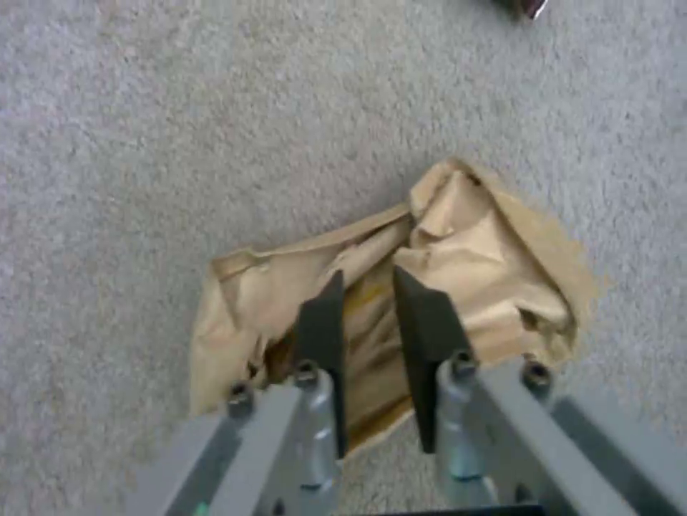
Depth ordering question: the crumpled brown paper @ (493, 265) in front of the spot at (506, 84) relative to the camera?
yes
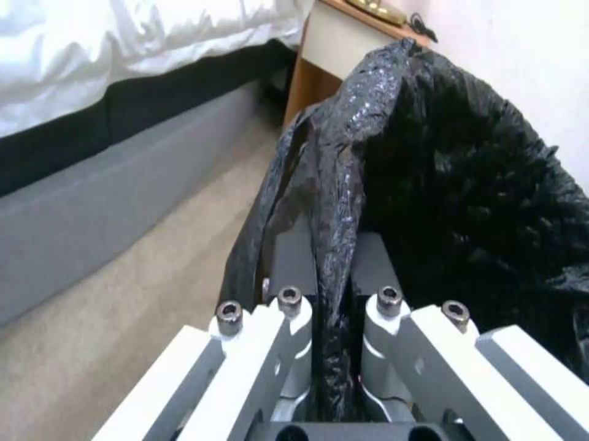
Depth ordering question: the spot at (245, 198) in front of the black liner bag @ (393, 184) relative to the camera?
no
